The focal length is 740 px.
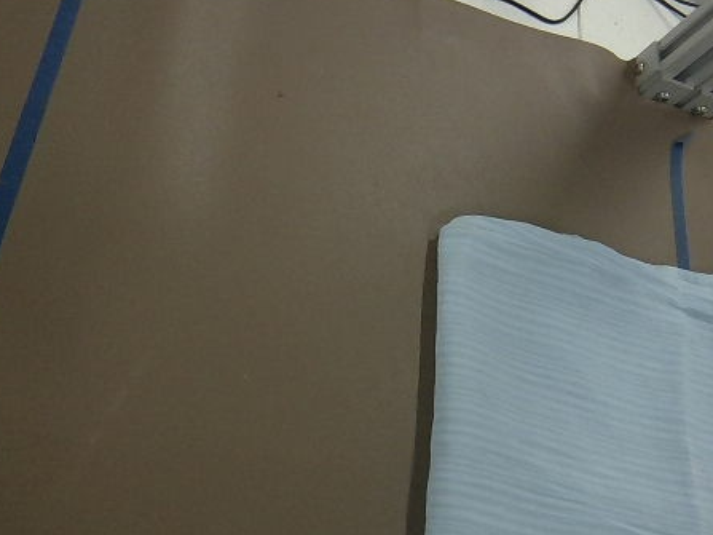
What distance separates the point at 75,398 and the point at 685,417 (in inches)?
13.19

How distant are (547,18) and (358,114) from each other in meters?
0.34

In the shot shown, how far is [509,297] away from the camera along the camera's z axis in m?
0.42

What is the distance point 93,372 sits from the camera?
1.070 ft

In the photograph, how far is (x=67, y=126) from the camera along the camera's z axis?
364 mm

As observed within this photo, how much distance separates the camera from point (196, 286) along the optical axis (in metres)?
0.36

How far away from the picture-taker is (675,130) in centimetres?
52.7

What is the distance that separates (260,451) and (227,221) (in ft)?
0.38

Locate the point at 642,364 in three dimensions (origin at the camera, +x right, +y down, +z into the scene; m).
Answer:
(0.167, 0.057, 0.440)

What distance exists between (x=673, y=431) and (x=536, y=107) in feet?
0.71

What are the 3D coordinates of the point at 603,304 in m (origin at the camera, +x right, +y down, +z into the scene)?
(0.146, 0.022, 0.444)

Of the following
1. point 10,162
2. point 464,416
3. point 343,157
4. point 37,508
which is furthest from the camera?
point 343,157

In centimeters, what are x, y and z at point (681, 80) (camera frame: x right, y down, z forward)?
(22.1, -12.7, 50.9)

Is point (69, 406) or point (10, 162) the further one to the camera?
point (10, 162)

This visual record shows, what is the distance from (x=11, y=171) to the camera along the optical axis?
346 millimetres

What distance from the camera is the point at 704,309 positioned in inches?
18.57

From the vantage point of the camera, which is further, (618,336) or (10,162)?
(618,336)

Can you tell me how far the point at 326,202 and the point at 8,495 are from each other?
208 millimetres

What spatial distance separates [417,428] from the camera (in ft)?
1.23

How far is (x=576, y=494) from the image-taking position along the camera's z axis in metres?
0.39

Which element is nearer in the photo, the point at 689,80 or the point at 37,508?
the point at 37,508

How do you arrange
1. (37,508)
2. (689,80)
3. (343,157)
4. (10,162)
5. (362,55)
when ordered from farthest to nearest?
1. (689,80)
2. (362,55)
3. (343,157)
4. (10,162)
5. (37,508)

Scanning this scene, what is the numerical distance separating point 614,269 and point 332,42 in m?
0.22
